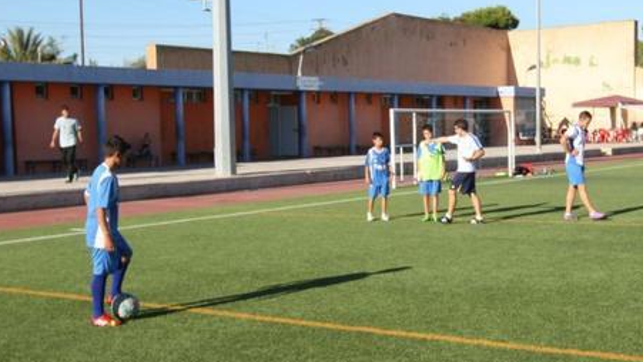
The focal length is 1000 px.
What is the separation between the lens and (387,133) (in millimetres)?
49736

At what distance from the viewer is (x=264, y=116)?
41921 mm

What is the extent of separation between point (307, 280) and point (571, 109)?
57.7 metres

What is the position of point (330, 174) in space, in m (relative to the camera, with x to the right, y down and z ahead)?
(0.26, -0.18, 29.19)

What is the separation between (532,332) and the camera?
7722 mm

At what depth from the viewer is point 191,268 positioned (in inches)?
468

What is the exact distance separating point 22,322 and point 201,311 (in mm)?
1500

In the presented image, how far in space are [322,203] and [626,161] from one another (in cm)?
2053

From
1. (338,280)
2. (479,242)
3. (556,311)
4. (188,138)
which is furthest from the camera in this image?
(188,138)

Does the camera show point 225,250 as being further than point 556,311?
Yes

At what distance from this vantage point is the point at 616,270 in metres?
10.7

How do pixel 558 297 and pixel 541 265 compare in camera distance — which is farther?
pixel 541 265

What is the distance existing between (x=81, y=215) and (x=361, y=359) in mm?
13273

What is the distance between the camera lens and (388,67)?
190 feet

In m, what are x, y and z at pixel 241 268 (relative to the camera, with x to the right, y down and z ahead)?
(-0.92, 1.02, 11.74)

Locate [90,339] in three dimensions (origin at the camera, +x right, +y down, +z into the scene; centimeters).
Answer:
(-180, 125, 803)

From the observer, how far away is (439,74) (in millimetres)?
62525

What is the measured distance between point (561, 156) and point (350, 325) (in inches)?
1330

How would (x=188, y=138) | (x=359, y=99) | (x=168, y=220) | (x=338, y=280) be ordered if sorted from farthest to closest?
(x=359, y=99) > (x=188, y=138) > (x=168, y=220) > (x=338, y=280)

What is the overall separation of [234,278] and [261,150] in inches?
1218

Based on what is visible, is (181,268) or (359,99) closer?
(181,268)

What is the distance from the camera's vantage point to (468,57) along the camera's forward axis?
65117mm

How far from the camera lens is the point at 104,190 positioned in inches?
324
